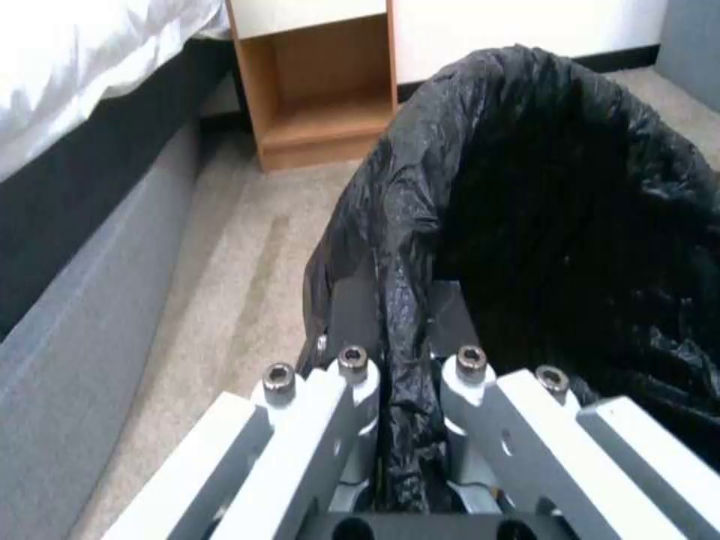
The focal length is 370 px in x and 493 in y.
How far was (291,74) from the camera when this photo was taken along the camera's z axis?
47.90 inches

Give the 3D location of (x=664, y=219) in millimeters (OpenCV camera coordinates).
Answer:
(152, -20, 183)

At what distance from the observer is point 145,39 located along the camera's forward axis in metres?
0.590

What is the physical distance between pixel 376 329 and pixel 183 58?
34.82 inches

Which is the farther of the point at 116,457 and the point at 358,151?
the point at 358,151

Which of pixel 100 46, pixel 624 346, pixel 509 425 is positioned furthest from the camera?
pixel 100 46

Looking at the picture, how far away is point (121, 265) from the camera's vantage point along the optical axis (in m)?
0.583

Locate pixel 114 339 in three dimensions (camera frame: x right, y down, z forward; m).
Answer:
(-0.370, 0.074, 0.544)

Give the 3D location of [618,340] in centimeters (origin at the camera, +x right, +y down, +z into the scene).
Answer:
(15.0, 2.9, 21.3)

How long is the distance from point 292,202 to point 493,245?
779 millimetres

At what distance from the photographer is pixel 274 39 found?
45.68 inches

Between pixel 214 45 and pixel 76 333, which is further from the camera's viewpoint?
pixel 214 45

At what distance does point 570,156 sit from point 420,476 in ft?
0.479

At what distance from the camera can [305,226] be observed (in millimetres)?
840

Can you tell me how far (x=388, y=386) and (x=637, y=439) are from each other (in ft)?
0.174

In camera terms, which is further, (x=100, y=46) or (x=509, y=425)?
(x=100, y=46)

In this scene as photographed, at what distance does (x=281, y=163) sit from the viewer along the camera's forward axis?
1.040 meters

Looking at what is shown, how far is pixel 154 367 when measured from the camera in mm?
623

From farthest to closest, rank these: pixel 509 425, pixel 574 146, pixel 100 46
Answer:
pixel 100 46 > pixel 574 146 > pixel 509 425

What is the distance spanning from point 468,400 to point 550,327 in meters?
0.165

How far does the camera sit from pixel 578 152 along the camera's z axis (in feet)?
0.576

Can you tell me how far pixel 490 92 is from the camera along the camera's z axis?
0.467ft

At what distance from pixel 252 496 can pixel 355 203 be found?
0.097m
